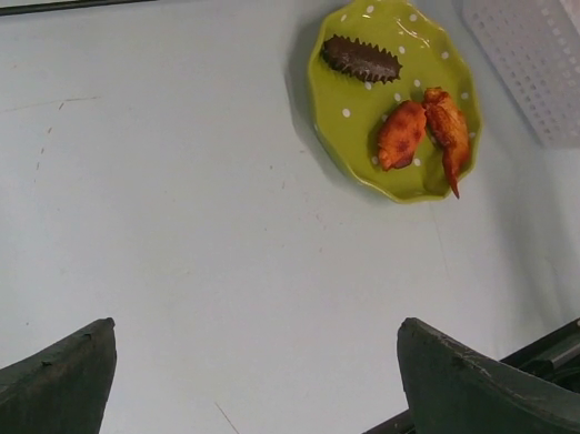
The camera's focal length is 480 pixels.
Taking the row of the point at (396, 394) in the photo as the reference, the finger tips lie above it.
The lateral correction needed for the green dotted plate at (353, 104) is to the right.
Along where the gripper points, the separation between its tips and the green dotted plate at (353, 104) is 0.303 meters.
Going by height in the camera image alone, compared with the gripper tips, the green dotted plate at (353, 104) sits higher.
